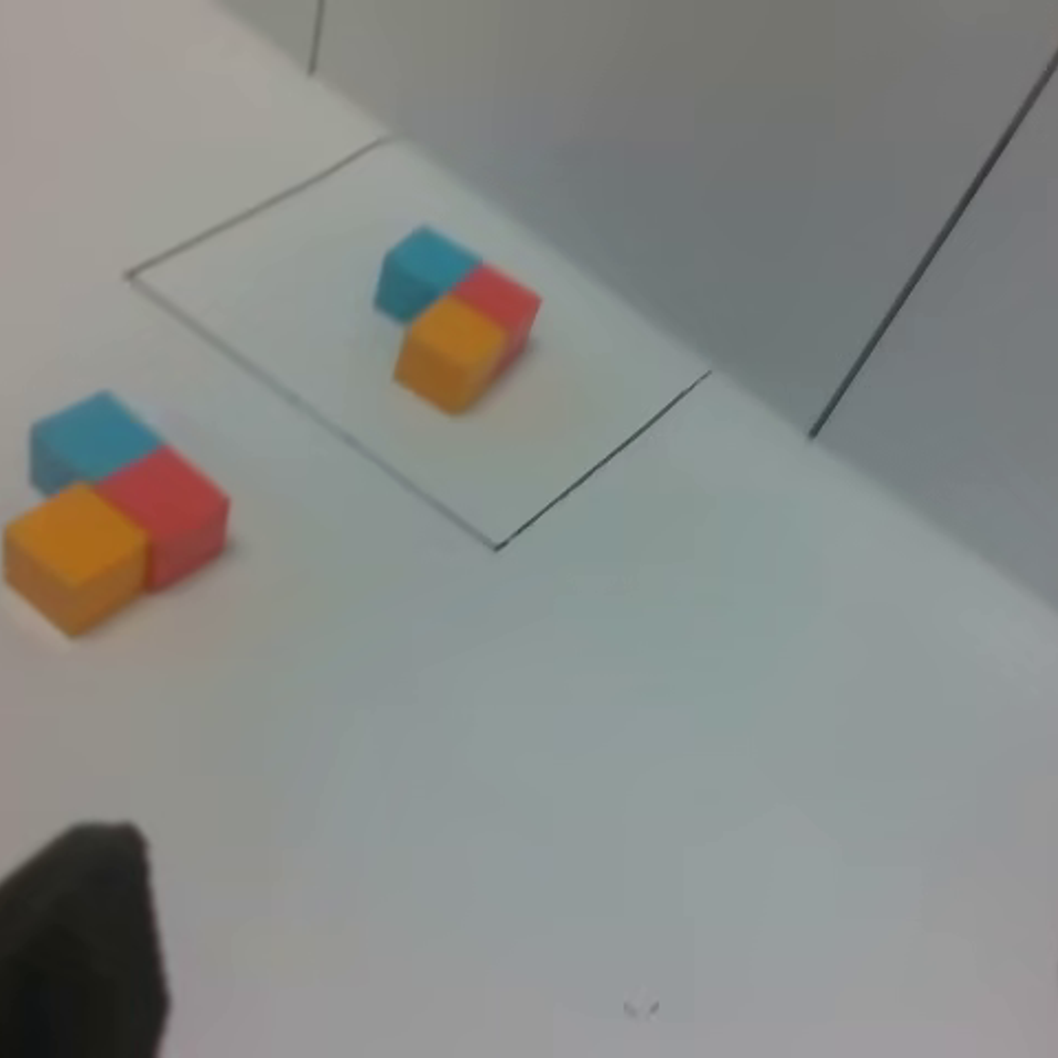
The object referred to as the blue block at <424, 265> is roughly 55 mm long.
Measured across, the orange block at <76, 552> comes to 55 mm.
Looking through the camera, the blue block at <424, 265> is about 731 mm away.
